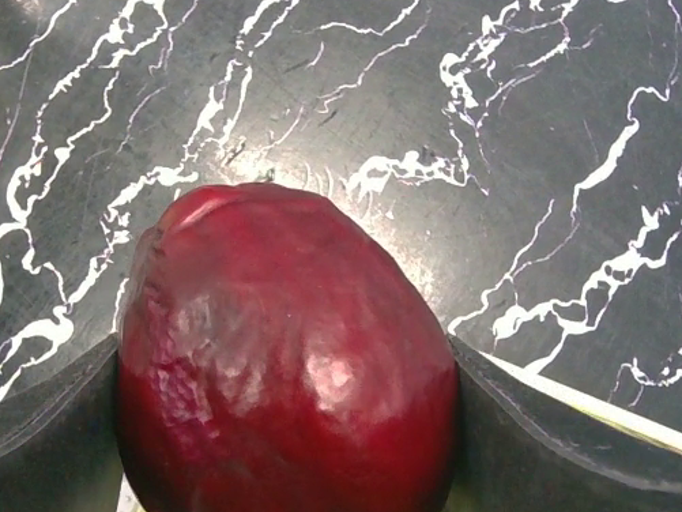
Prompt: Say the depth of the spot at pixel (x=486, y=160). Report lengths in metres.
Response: 0.323

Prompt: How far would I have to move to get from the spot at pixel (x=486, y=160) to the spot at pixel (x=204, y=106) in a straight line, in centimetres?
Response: 15.2

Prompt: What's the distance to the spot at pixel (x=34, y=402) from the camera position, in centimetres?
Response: 9.3

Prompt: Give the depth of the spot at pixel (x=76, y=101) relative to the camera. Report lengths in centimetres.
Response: 30.1

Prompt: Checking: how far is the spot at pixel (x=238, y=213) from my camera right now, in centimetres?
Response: 12.4

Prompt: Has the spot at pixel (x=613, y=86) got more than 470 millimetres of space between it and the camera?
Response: no

